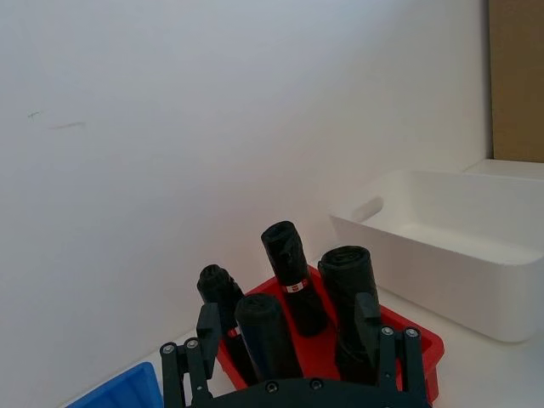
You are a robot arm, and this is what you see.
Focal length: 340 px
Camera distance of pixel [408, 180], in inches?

23.6 in

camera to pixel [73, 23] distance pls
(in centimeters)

40.0 cm

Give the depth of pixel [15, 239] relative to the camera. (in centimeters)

40.7 cm

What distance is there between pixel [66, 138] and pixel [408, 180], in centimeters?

53.5 cm

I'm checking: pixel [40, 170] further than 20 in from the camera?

no

